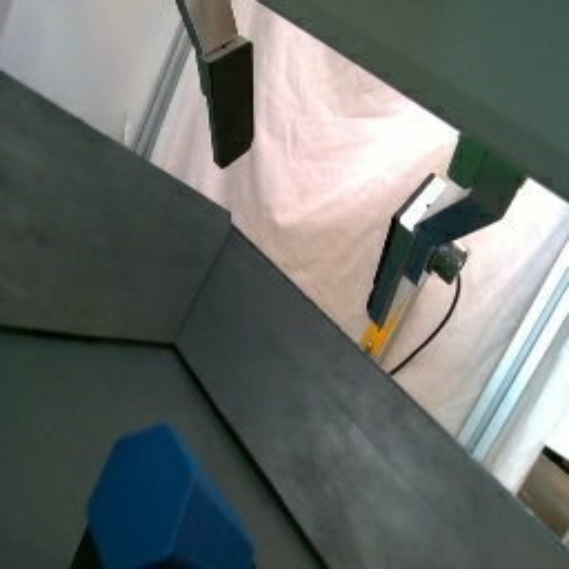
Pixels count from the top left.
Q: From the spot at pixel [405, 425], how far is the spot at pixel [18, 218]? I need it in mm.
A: Roughly 486 mm.
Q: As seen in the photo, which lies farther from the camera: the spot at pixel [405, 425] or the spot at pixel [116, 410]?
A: I think the spot at pixel [405, 425].
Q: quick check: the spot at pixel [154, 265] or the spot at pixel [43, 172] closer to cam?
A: The spot at pixel [43, 172], it seems.
